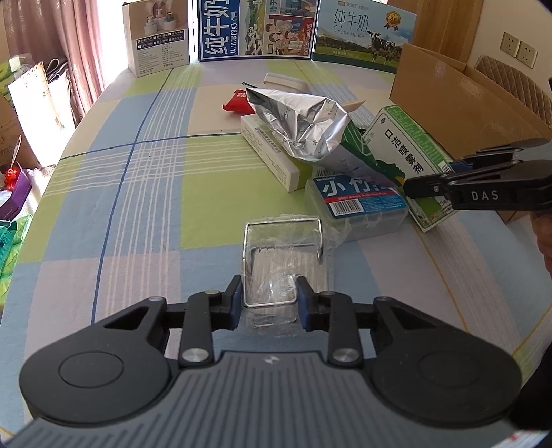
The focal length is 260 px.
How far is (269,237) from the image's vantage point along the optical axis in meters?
0.169

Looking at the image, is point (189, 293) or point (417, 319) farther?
point (189, 293)

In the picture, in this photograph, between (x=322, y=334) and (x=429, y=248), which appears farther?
(x=429, y=248)

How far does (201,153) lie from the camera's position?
0.926 feet

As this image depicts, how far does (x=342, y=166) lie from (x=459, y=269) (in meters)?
0.153

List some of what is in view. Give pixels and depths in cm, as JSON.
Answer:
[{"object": "red packet", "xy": [236, 101], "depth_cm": 32.9}, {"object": "blue dental floss box", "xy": [359, 203], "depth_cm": 20.0}, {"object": "long white box", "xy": [269, 154], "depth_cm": 25.6}, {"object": "open cardboard box", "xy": [459, 96], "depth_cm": 27.3}]

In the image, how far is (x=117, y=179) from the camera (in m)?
0.249

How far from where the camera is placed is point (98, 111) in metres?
0.353

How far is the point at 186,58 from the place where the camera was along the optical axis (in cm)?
48.8

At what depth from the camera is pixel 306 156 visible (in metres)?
0.203

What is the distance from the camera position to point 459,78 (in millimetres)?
259

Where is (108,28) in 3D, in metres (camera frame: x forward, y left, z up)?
(0.923, 0.914, 1.075)

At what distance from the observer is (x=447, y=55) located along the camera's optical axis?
678 mm

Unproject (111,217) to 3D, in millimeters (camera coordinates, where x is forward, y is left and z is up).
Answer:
(214, 153, 2)

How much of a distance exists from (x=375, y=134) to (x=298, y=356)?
0.710 ft

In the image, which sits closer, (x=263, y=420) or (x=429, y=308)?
(x=263, y=420)

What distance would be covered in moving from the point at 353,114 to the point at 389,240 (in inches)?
9.86

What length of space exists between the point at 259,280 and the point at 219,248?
0.211 feet
